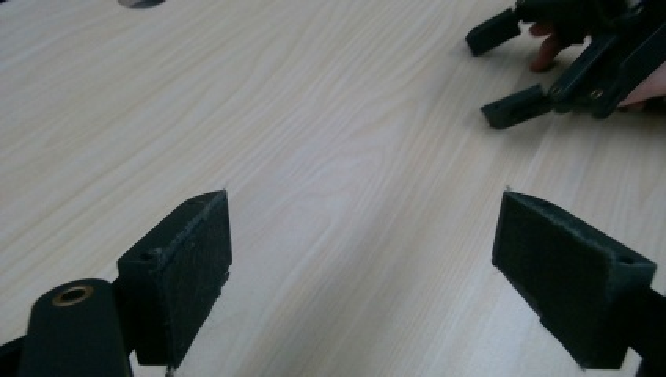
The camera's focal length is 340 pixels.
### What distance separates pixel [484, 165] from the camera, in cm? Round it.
24 cm.

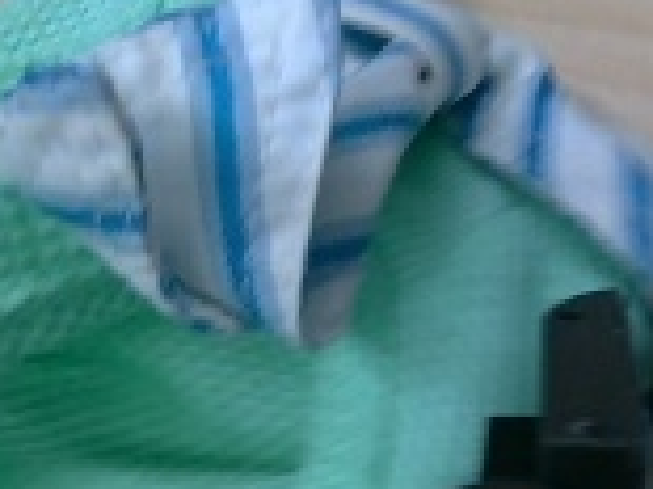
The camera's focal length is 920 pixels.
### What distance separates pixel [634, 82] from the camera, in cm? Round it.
15 cm.

